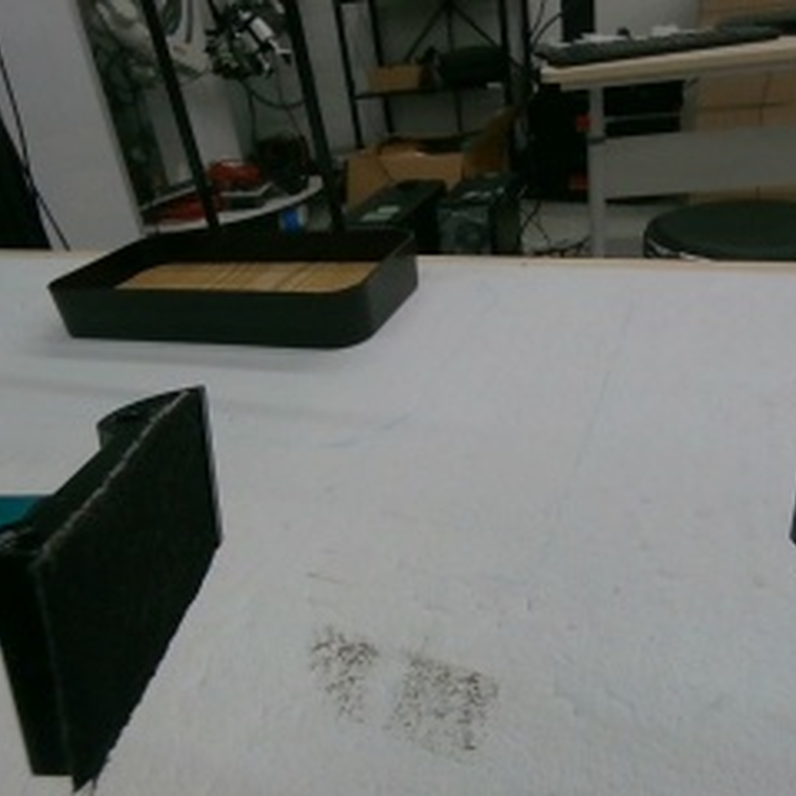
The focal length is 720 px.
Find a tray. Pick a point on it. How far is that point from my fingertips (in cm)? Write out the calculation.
Where the fingertips would meet: at (487, 439), depth: about 11.2 cm
Tray: at (320, 296), depth: about 34.5 cm
Ahead = object depth - fingertip depth = 34.5 - 11.2 = 23.3 cm
Right of the fingertips: about -6.1 cm
Down from the fingertips: about -5.4 cm
Straight-line distance = sqrt(ahead^2 + right^2 + down^2) = sqrt(23.3^2 + (-6.1)^2 + (-5.4)^2) = 24.7 cm
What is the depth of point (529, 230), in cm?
260.4
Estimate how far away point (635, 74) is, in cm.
129.6
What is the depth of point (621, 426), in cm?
26.6
